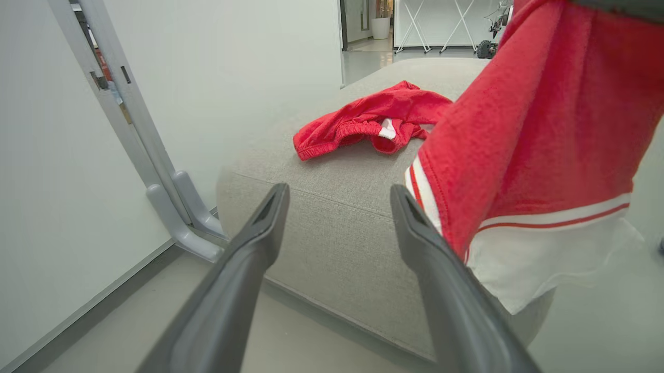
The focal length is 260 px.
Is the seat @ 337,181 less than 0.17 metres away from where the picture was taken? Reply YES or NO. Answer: NO.
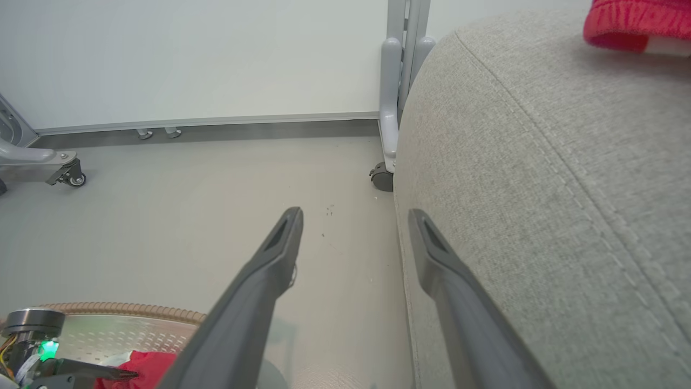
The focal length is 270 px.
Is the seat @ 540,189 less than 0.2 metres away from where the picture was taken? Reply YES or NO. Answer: YES.
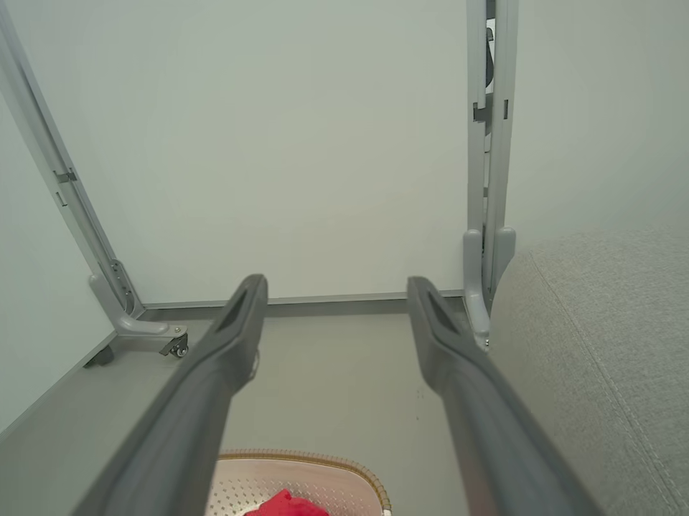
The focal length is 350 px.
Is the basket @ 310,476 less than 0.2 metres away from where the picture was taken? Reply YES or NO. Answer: NO.
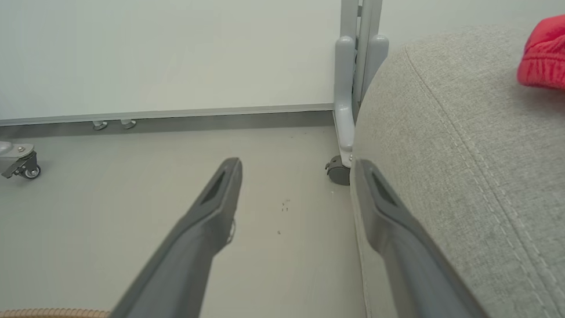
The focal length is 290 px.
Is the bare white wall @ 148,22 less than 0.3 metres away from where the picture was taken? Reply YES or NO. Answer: NO.
